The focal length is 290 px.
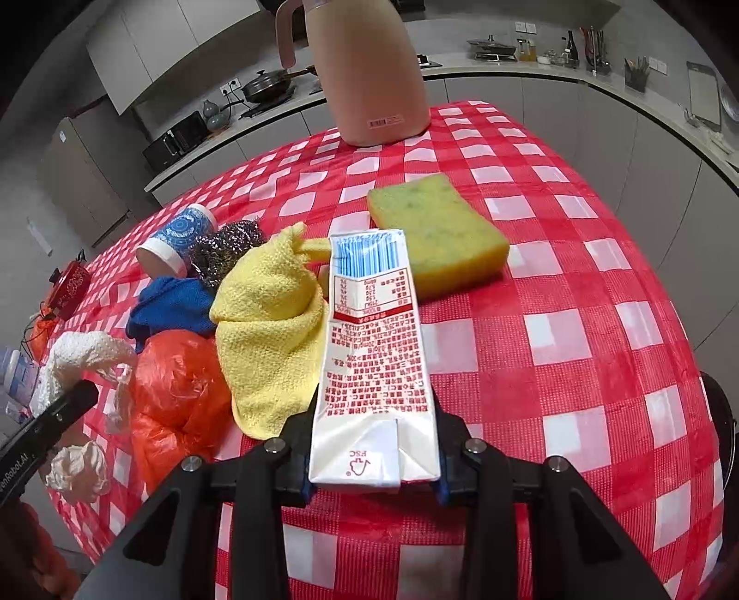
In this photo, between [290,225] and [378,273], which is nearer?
[378,273]

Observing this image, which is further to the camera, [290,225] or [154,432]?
[290,225]

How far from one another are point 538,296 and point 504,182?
0.127 m

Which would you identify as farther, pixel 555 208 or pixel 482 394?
pixel 555 208

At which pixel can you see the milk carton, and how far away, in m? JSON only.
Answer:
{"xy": [372, 351], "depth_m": 0.096}

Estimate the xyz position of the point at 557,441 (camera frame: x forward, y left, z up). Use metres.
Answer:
(0.099, -0.084, -0.056)

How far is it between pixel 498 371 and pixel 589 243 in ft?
0.404

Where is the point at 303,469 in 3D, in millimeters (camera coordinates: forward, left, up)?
(71, 20, -43)

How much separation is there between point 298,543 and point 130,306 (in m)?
0.372

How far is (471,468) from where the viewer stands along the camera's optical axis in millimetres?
70

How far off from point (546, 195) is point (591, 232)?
0.174 feet

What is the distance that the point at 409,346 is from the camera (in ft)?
0.314

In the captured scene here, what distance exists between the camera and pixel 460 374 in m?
0.132

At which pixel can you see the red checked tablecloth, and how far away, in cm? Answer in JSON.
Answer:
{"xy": [578, 323], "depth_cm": 12.6}

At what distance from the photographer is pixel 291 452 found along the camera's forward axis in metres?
0.077

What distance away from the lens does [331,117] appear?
1.247 meters

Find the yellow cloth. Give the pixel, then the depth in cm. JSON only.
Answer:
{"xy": [273, 333], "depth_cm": 14.2}

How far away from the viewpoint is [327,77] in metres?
0.248

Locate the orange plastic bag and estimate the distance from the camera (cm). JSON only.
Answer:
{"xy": [178, 388], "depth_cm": 12.1}

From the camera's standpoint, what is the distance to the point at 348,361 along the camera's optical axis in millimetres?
95

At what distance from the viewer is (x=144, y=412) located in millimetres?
114
